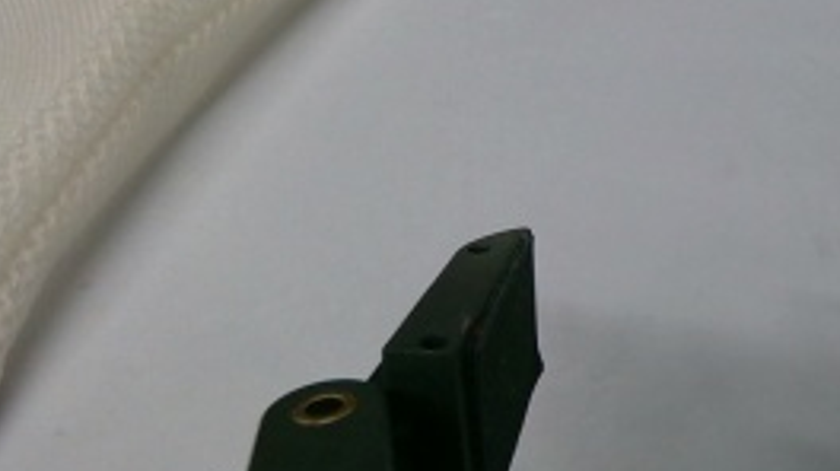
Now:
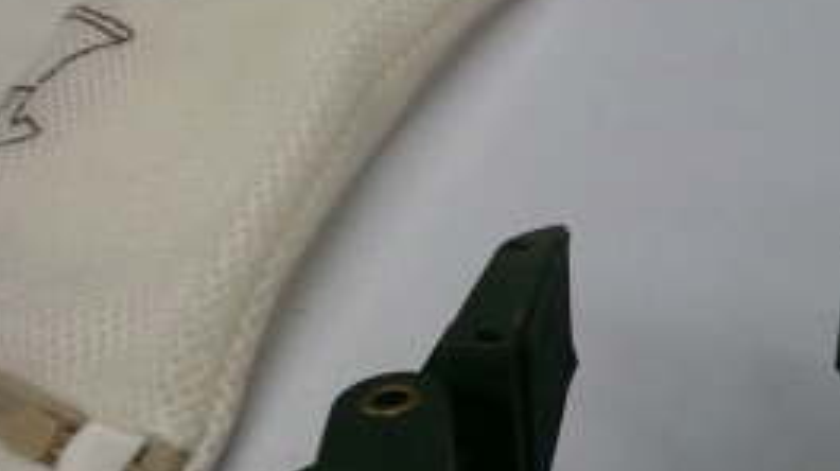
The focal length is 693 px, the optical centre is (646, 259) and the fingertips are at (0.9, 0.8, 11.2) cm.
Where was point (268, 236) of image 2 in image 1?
[34, 201]
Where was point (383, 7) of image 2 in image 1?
out of view
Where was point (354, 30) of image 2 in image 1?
out of view
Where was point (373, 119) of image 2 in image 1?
[175, 84]
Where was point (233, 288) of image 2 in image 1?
out of view
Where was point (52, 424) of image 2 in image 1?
out of view
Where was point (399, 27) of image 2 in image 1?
out of view
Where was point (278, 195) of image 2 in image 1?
[47, 157]
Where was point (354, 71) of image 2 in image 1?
[147, 32]
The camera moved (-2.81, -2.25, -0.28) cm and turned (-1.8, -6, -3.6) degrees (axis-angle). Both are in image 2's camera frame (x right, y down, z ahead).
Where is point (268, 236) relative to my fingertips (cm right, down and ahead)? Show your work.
Match in image 1: (34, 201)
Lens distortion: small
Corrected for the turn = (34, 201) rotated by (1.8, 6, 3.6) degrees = (156, 151)
Parallax in x = 156 - 268 = -112 px
Pixels from centre = 156 - 646 = -490 px
Depth = (focal length · move right - pixels from centre · move ahead) / parallax = (693 · (-2.81) - (-490) · (-0.28)) / (-112) = (-1947.33 - 137.2) / (-112) = -2084.53 / (-112) = 18.6 cm
Right of the camera = (x - centre x) · depth / focal length = (268 - 646) · 18.6 / 693 = -10.1 cm
Down from the camera = (y - centre y) · depth / focal length = (236 - 259) · 18.6 / 693 = -0.6 cm
Offset = (right, down, depth) - fingertips = (-10.1, -0.6, 18.6) - (0.9, 0.8, 11.2) = (-11.0, -1.4, 7.4) cm
Between the fingers? no
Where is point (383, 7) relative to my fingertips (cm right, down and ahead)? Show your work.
Match in image 1: out of view, so can't triangulate
Estimated depth ≈ 22.1 cm
Right of the camera = (x - centre x) · depth / focal length = (383 - 646) · 22.1 / 693 = -8.4 cm
Down from the camera = (y - centre y) · depth / focal length = (7 - 259) · 22.1 / 693 = -8.0 cm
Offset = (right, down, depth) - fingertips = (-8.4, -8.0, 22.1) - (0.9, 0.8, 11.2) = (-9.3, -8.8, 10.9) cm
Between the fingers? no
